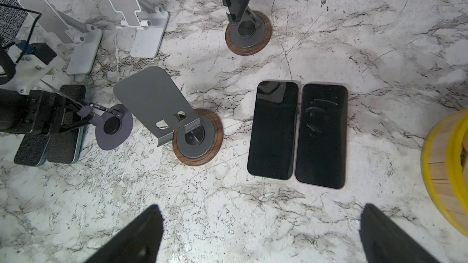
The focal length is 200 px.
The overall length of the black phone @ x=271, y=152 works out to 5.9 in.
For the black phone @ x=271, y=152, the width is 2.8 in.
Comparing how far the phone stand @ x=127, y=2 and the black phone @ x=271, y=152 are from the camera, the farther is the phone stand.
